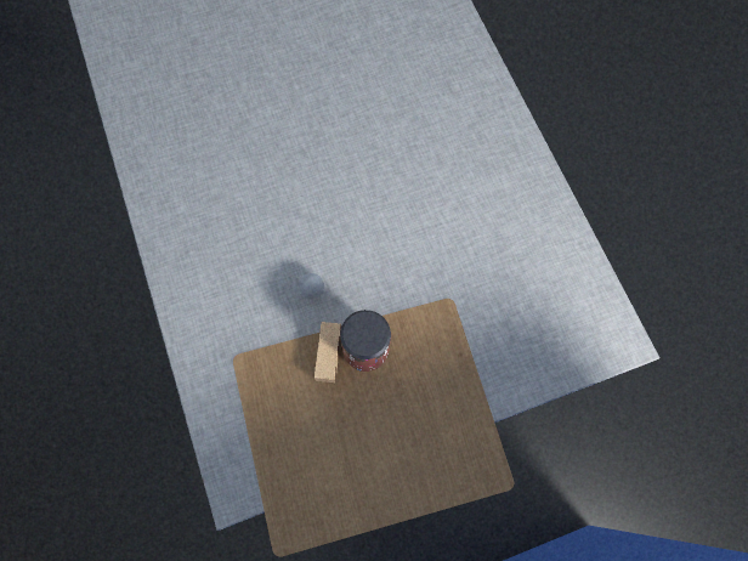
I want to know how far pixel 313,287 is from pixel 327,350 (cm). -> around 10.5 cm
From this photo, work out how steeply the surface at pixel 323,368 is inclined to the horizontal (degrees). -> around 0°
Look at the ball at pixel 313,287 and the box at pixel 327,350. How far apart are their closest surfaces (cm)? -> around 4.5 cm
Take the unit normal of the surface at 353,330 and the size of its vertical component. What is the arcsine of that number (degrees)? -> around 90°
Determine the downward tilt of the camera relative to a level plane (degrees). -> around 72°
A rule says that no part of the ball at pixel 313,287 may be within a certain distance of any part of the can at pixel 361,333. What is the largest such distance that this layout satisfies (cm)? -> around 7.7 cm
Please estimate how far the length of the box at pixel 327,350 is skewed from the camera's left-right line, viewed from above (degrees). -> around 84°
